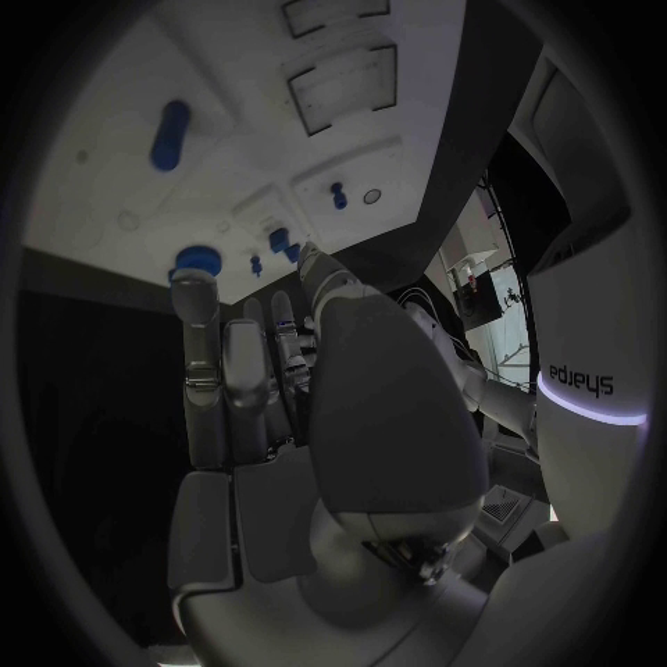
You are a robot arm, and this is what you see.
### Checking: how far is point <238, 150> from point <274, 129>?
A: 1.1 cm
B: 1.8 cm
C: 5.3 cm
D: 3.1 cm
D

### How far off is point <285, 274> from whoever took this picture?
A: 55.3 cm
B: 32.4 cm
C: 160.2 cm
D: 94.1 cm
B

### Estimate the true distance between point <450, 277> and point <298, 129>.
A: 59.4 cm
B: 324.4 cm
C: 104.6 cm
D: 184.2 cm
D

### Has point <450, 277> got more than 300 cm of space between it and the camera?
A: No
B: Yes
A

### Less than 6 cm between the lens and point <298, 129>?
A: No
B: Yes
A

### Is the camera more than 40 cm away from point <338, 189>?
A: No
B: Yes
A

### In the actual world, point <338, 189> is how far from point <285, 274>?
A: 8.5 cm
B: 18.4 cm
B

